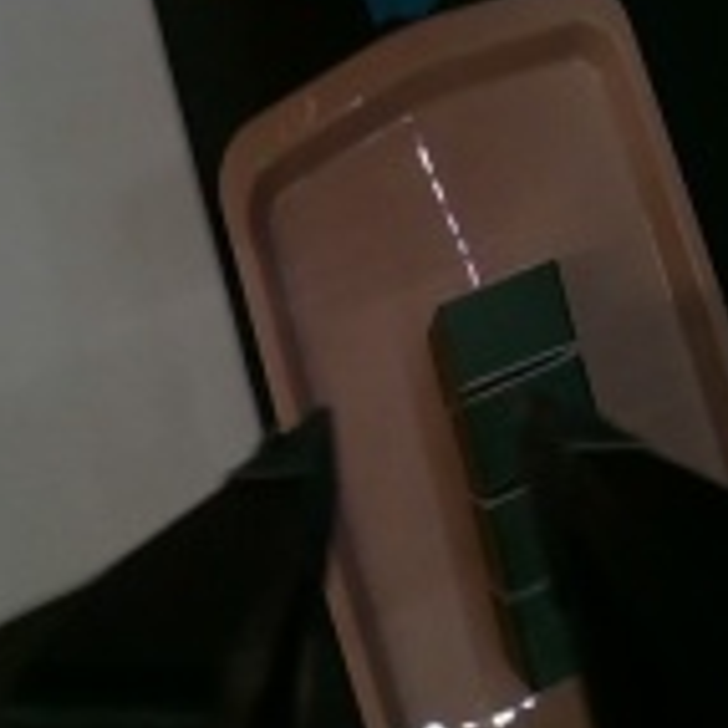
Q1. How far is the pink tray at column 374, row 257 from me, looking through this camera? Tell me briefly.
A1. Estimated at 28.1cm.

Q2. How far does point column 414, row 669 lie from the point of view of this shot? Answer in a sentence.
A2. Its depth is about 26.6cm.

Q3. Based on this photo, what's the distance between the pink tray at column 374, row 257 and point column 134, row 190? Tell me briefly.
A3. About 8.5cm.

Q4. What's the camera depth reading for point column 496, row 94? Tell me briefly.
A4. 28.9cm, roughly.

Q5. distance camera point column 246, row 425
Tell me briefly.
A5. 27.2cm, roughly.

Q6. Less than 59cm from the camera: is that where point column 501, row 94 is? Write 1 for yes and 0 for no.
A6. 1

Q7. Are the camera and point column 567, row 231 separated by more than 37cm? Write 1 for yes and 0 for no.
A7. 0

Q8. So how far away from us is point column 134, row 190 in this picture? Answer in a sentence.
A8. I'd estimate 27.8cm.

